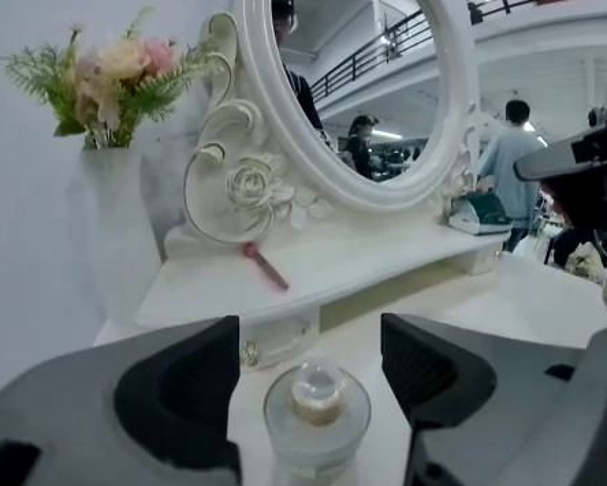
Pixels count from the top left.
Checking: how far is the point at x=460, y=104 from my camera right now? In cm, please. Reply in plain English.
The camera is separated from the point at x=460, y=104 by 36.4 centimetres.
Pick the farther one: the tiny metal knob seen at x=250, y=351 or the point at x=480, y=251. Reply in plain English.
Of the tiny metal knob seen at x=250, y=351 and the point at x=480, y=251, the more remote from the camera is the point at x=480, y=251.
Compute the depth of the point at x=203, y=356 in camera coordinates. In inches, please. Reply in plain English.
The distance between the lens and the point at x=203, y=356 is 2.5 inches.
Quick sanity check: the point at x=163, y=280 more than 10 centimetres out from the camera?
Yes
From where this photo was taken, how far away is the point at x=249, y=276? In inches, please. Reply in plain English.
The depth of the point at x=249, y=276 is 9.4 inches.
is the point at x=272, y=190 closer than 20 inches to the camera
Yes
